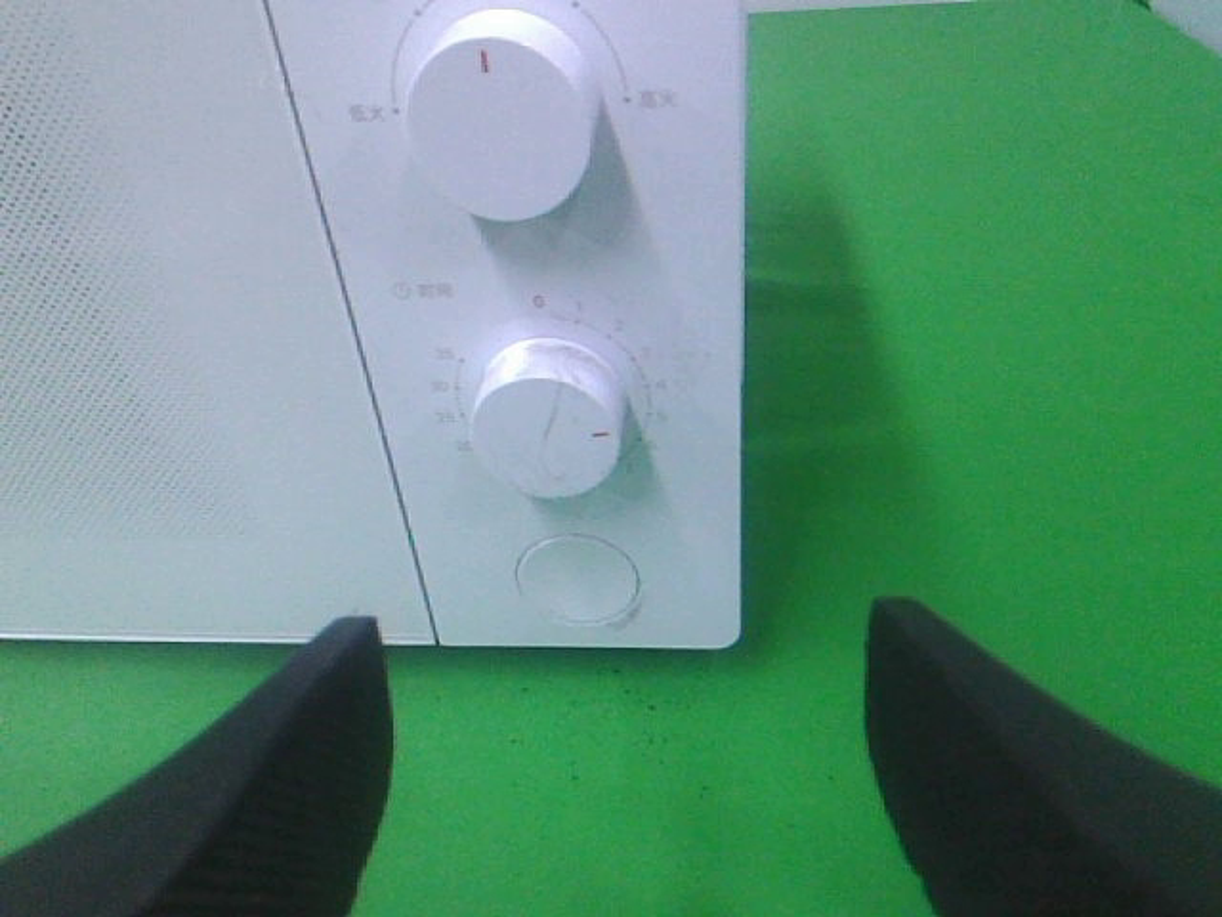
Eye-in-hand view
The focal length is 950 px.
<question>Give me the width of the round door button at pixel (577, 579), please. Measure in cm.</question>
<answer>approx. 3.5cm</answer>
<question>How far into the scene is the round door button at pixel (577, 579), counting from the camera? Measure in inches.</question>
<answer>approx. 10.8in</answer>
